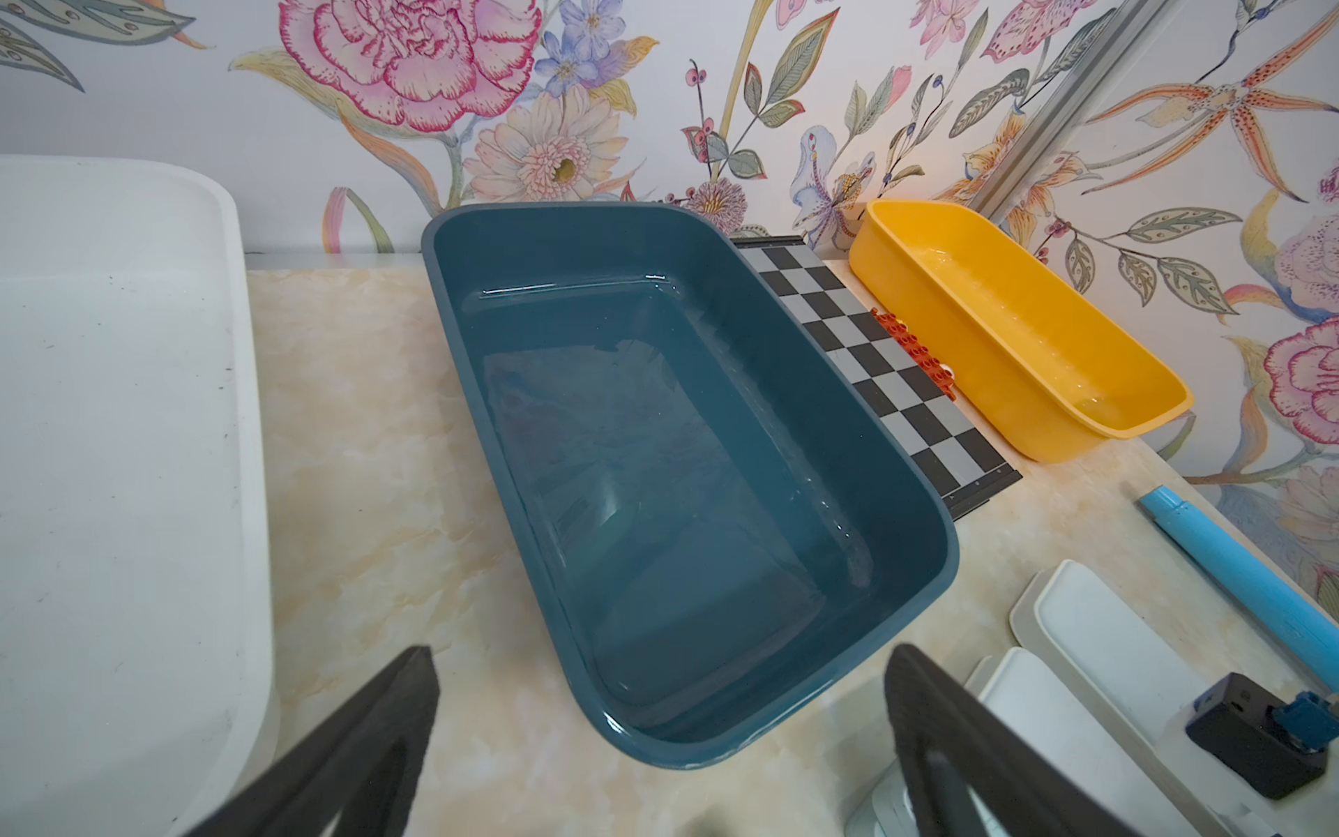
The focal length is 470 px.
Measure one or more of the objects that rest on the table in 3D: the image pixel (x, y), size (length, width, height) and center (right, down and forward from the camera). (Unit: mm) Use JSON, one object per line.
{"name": "dark teal plastic tray", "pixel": [712, 528], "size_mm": [346, 247, 73], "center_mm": [-4, -7, 322]}

